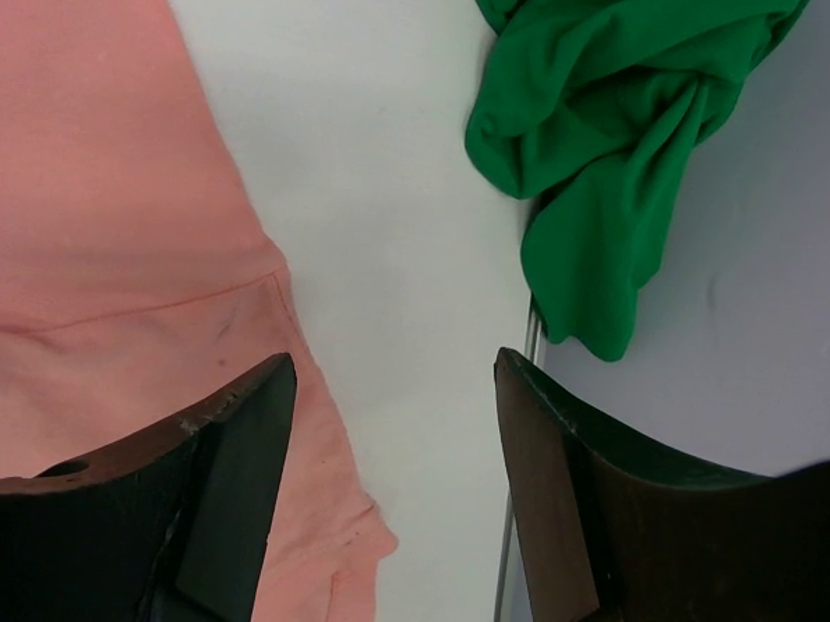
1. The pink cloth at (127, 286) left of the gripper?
yes
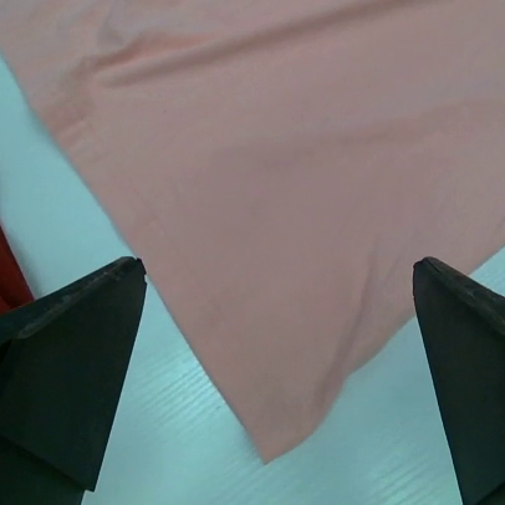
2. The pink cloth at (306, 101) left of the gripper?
no
